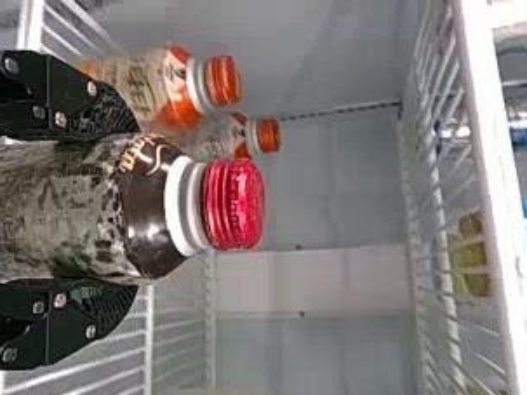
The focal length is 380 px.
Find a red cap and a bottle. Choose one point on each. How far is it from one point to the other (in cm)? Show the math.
Red cap: pixel (233, 195), depth ≈ 12.4 cm
Bottle: pixel (103, 209), depth ≈ 12.1 cm
Offset in the image plane ≈ 4.2 cm
Depth offset = 12.4 − 12.1 = 0.3 cm
Straight-line distance = √(offset in the image plane² + depth offset²) = √(4.2² + 0.3²) = 4.2 cm
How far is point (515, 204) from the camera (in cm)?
16.4
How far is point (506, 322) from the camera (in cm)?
15.7
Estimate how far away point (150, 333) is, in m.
0.375
